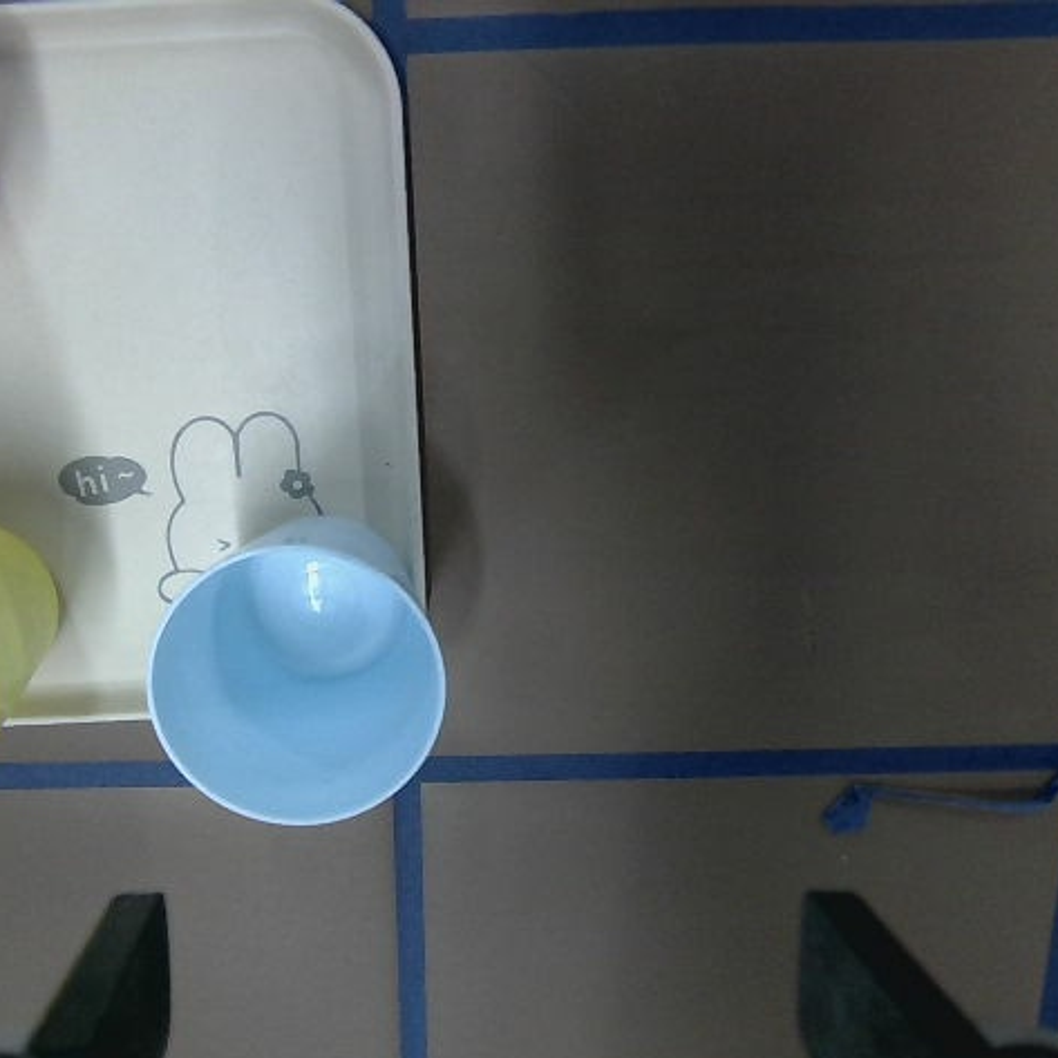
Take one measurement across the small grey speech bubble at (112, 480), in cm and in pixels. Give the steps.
Real size ≈ 2.8 cm
Endpoints: (59, 480), (146, 480)
Apparent size = 146 − 59 = 87 px
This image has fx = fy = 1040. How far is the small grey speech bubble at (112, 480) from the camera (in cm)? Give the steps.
Distance = focal length × real size / apparent size = 1040 × 2.8 / 87 = 33.5 cm
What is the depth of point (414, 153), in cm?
31.4
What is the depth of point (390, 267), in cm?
32.0
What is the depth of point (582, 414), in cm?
33.3
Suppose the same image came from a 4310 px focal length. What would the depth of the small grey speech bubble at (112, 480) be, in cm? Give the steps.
Distance = focal length × real size / apparent size = 4310 × 2.8 / 87 = 138.7 cm
